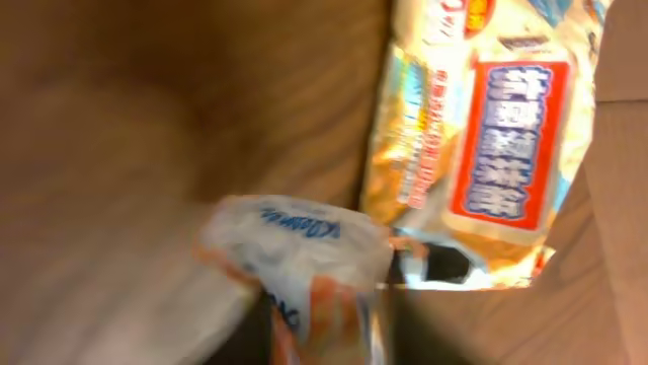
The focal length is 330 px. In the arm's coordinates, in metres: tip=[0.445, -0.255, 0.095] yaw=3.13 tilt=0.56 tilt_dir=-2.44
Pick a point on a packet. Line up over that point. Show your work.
Packet: at (482, 133)
Spot straight below the gripper: (246, 230)
Gap right in the image ~ 0.114 m
Gap up in the image ~ 0.055 m
Image right, in the arm's axes = (cos(yaw), sin(yaw)) = (cos(3.13), sin(3.13)) = (-1.000, 0.012)
Image up, in the arm's axes = (-sin(yaw), cos(yaw)) = (-0.012, -1.000)
Move = gap right * image right + gap up * image up = 0.114 * (-1.000, 0.012) + 0.055 * (-0.012, -1.000) = (-0.115, -0.054) m
Goal = tip + move = (0.445, -0.255) + (-0.115, -0.054) = (0.330, -0.309) m
Distance to move = sqrt((-0.115)**2 + (-0.054)**2) = 0.127 m
Lined up to begin with (within 0.02 m)? 0.127 >= 0.02, so no
